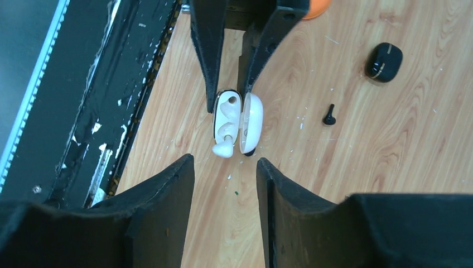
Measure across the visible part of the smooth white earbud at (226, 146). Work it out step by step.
Physical span: about 1.7 cm
Opposite edges: (217, 155), (232, 142)
Span in pixels = sqrt((232 - 217)^2 + (155 - 142)^2) = 20 px
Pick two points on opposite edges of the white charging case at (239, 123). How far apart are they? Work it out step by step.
Physical span: about 4.2 cm
Opposite edges: (214, 123), (262, 124)
Span in pixels = sqrt((262 - 214)^2 + (124 - 123)^2) = 48 px
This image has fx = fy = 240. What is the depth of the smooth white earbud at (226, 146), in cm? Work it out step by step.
Depth = focal length * physical span / span in pixels = 240 * 1.7 / 20 = 20.4 cm
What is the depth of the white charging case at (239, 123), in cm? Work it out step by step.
Depth = focal length * physical span / span in pixels = 240 * 4.2 / 48 = 21.0 cm
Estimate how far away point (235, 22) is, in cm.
20.2
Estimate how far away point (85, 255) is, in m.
0.05
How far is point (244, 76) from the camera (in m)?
0.20
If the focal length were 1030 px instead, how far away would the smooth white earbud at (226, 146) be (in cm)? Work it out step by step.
Depth = focal length * physical span / span in pixels = 1030 * 1.7 / 20 = 87.5 cm
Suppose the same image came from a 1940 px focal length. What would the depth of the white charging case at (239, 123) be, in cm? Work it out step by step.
Depth = focal length * physical span / span in pixels = 1940 * 4.2 / 48 = 169.8 cm
